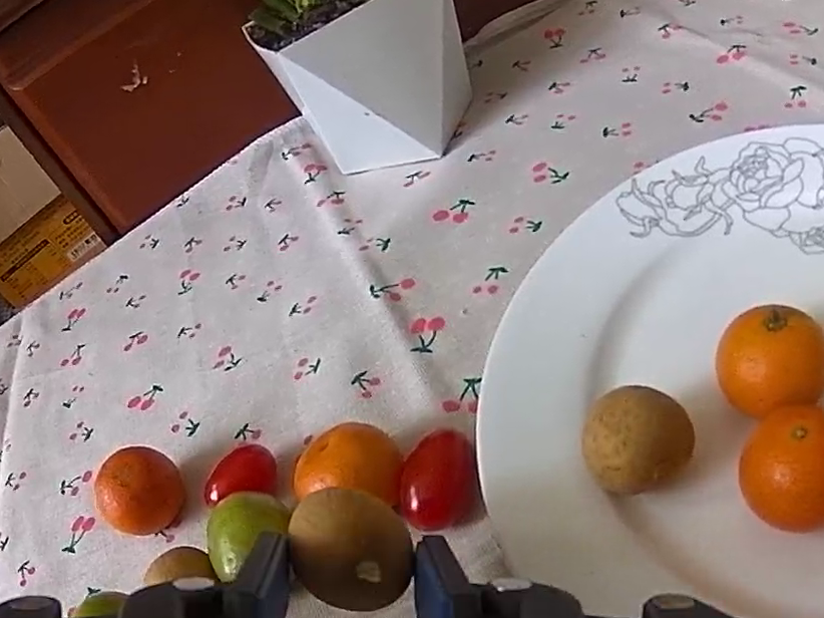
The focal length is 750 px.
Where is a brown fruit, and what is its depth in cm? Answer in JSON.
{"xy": [353, 547], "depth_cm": 13.6}
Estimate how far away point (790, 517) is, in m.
0.14
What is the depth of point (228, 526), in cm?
21.4
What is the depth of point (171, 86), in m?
0.38
